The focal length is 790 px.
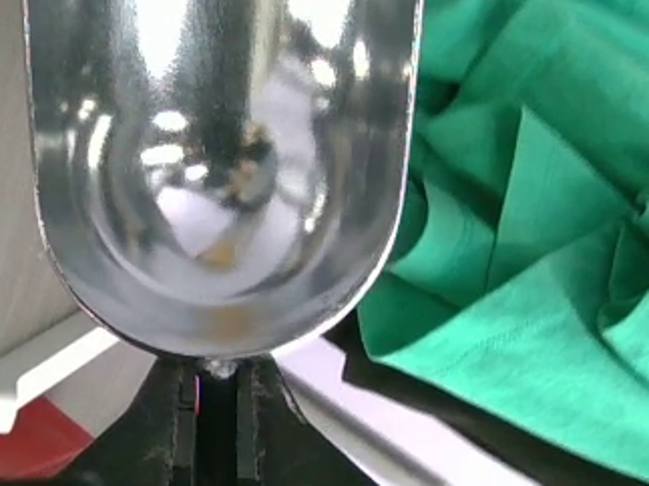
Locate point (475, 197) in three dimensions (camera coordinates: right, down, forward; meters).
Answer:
(0.063, -0.019, 0.345)

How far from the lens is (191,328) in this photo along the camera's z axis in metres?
0.106

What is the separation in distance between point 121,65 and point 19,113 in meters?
0.218

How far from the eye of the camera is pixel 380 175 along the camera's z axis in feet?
0.355

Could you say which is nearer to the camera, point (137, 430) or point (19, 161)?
point (137, 430)

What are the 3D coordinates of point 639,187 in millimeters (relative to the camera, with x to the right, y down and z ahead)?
(139, -24, 367)

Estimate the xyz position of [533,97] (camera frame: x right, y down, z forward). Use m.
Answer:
(0.096, -0.067, 0.378)

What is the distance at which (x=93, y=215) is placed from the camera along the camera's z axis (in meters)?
0.104

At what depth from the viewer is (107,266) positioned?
10.5cm

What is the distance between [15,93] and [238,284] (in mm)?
216

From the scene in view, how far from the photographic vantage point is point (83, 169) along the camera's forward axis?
0.103 metres

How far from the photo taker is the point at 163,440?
85mm

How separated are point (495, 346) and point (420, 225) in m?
0.057

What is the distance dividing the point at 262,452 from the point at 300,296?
3.1 centimetres

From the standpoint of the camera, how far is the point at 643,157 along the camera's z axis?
0.367 metres

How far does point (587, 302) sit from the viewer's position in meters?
0.313

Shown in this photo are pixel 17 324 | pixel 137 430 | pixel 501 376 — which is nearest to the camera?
pixel 137 430

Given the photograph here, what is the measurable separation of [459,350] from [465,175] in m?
0.083

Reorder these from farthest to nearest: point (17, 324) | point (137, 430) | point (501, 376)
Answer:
point (17, 324) > point (501, 376) > point (137, 430)

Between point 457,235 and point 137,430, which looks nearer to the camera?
point 137,430

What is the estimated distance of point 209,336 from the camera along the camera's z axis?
0.106m

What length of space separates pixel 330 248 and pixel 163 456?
0.040 metres
